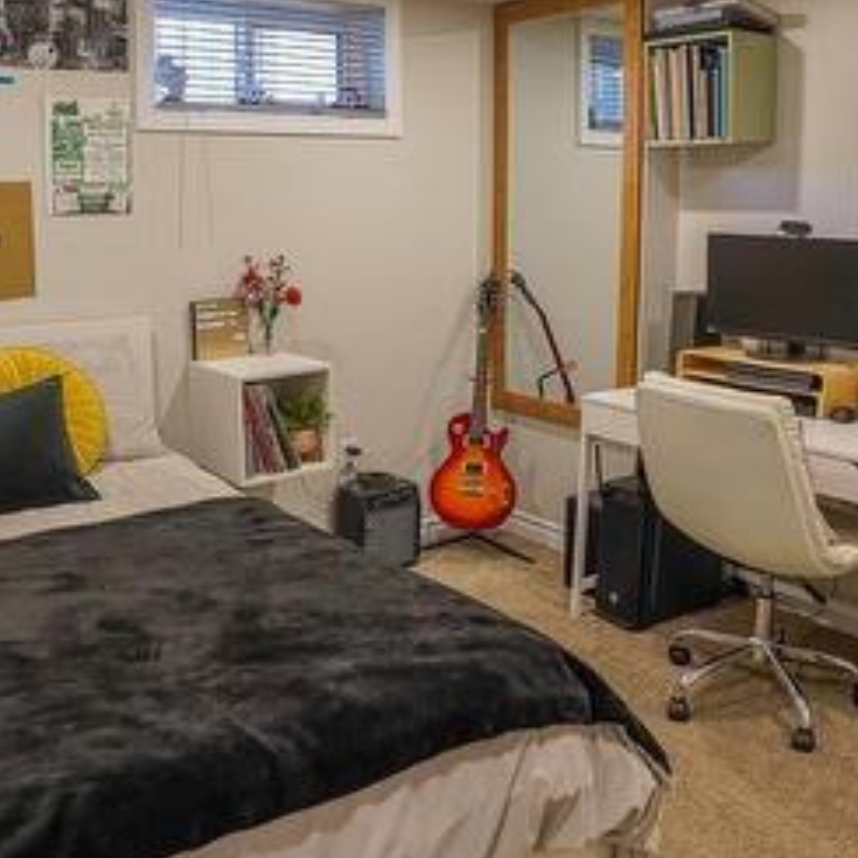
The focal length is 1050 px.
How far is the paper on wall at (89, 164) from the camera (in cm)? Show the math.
Edges: (88, 99), (88, 216)
Real size ≈ 37.6 cm
Size in the image = 216 - 99 = 117 px
Distance = focal length · real size / size in the image = 1050 · 37.6 / 117 = 337.4 cm
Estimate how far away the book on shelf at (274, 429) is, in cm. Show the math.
Edges: (257, 383), (277, 473)
Real size ≈ 30.6 cm
Size in the image = √((277 - 257)² + (473 - 383)²) = 92 px
Distance = focal length · real size / size in the image = 1050 · 30.6 / 92 = 349.2 cm
